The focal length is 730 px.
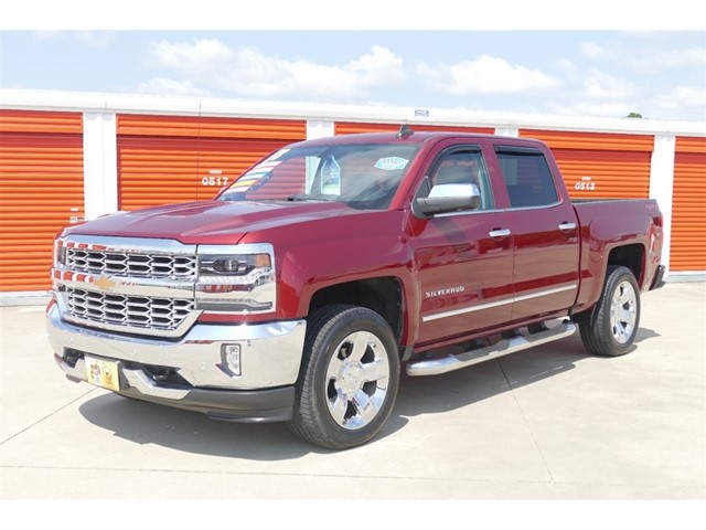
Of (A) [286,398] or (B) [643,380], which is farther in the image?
(B) [643,380]

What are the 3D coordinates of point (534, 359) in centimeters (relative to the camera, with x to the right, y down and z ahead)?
(178, 92, 719)

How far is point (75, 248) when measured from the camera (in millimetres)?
4531

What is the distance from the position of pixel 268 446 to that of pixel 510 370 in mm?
2880

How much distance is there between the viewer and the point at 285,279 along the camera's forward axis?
403cm

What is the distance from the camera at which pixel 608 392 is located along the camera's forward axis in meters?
5.93

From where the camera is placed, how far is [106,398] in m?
5.69

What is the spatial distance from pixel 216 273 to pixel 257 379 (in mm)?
615

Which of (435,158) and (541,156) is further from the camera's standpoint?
(541,156)

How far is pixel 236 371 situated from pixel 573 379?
138 inches

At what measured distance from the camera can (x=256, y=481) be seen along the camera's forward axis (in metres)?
4.02

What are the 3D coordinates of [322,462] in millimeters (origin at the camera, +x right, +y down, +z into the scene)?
(-178, 1158, 4320)

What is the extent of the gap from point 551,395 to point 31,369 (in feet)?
15.1

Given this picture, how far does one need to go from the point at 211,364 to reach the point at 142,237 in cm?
85

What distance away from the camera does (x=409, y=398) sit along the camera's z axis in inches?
225

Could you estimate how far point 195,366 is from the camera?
13.1 feet

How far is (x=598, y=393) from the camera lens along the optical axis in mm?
5887

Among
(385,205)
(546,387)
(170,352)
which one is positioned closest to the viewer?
(170,352)

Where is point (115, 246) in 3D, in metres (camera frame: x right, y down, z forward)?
(-1.38, -0.11, 4.27)

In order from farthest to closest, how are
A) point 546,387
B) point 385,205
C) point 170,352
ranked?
point 546,387 → point 385,205 → point 170,352

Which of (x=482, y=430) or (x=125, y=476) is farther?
(x=482, y=430)

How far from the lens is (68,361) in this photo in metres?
4.61

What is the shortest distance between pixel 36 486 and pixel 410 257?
8.37 ft
